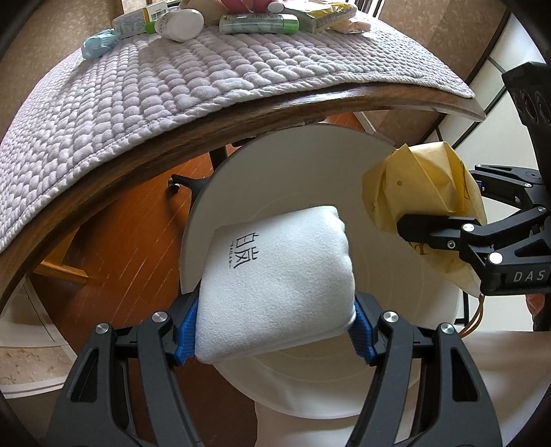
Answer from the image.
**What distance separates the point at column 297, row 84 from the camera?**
Around 0.078 metres.

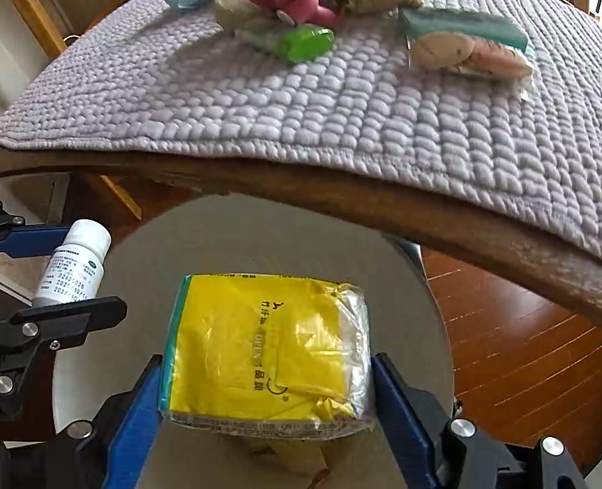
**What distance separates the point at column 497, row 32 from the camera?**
Around 0.166 metres.

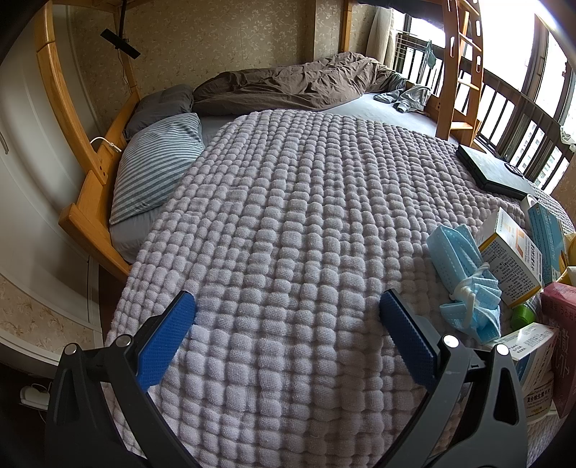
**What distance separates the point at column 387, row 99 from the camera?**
Around 1.264 metres.

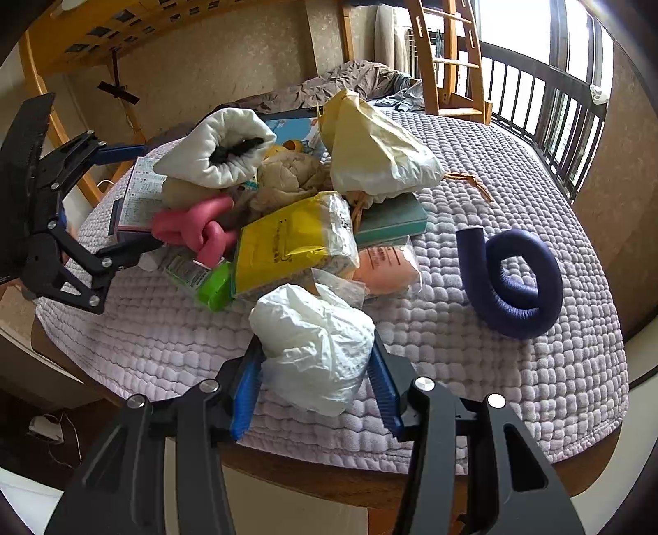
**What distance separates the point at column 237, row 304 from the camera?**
Around 0.157 metres.

